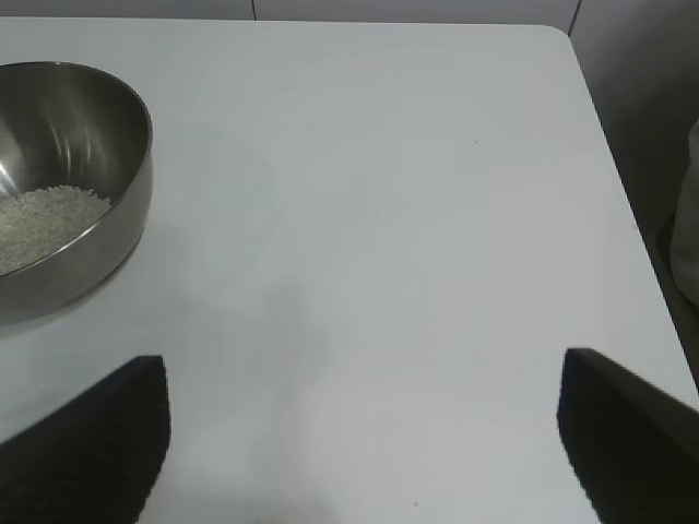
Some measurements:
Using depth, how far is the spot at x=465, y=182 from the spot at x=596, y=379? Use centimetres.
39.2 cm
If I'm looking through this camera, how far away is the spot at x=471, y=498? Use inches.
12.4 in
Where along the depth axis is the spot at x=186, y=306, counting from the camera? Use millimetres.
395 mm
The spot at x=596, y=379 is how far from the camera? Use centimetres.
10.5 cm
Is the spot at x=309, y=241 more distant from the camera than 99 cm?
no
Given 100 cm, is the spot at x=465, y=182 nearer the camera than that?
yes
